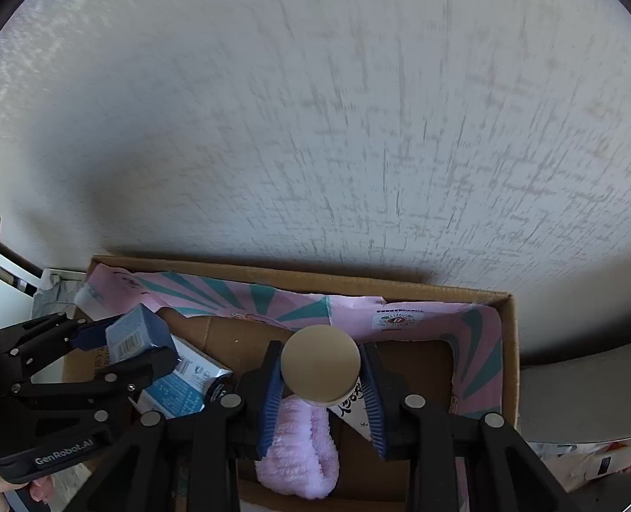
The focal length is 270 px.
From where the picture was taken, the pink fluffy cloth seen at (297, 447) is about 5.3 inches away.
The surface at (425, 375) appears at a camera distance of 6.4 inches.
Between the round beige jar seen at (320, 364) and the cardboard box seen at (506, 333), the distance is 3.5 inches.
Measured from the camera, the cardboard box seen at (506, 333) is 3.9 inches away.
Straight-line distance, the surface at (109, 275) to the surface at (488, 147): 9.7 inches.
Looking at the surface at (473, 147) and the surface at (245, 187), what sits nearer the lens is the surface at (473, 147).
Of the surface at (109, 275) and the round beige jar seen at (320, 364), nearest the camera position is the round beige jar seen at (320, 364).
Between the surface at (488, 147) and the surface at (180, 363), the lens is nearest to the surface at (488, 147).
